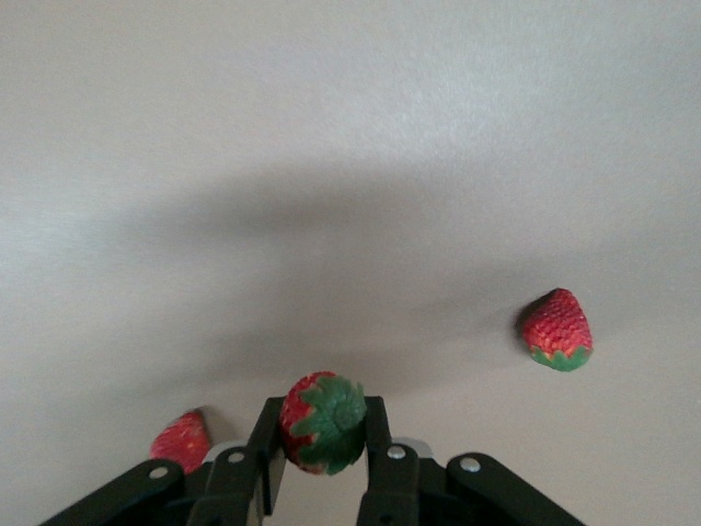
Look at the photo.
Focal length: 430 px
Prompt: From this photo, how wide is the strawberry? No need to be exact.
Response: 1 in

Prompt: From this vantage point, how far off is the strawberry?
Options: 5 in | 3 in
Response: 5 in

